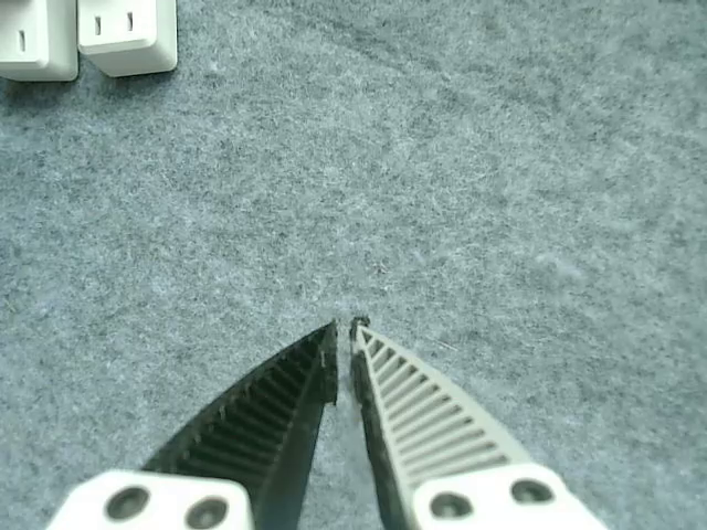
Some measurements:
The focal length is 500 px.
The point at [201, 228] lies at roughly 0.19 metres from the camera.
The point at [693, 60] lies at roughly 0.17 metres from the camera.
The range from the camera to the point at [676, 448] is 0.16 metres.
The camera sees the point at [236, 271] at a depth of 0.18 metres.
